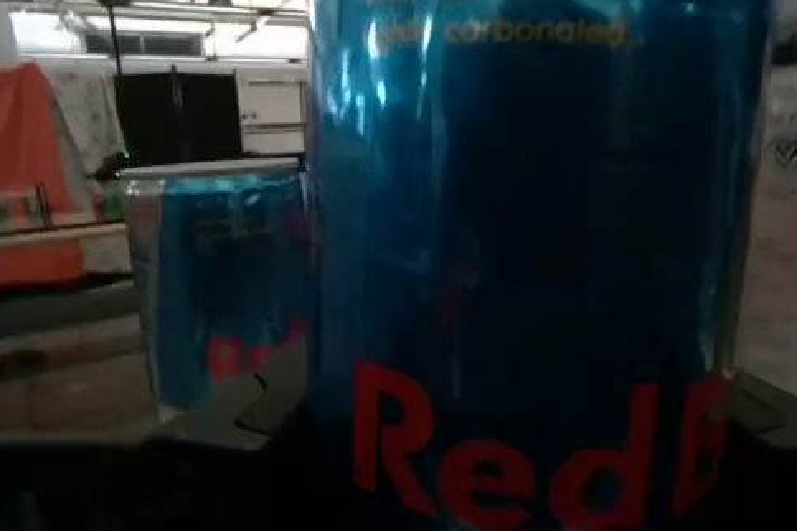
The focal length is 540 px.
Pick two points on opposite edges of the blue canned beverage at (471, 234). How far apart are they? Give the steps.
Actual size ≈ 4.9 cm
Edges: (314, 234), (745, 234)
Apparent size = 745 - 314 = 431 px
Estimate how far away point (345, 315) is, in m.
0.062
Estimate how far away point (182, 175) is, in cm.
15.7
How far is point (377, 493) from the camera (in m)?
0.062
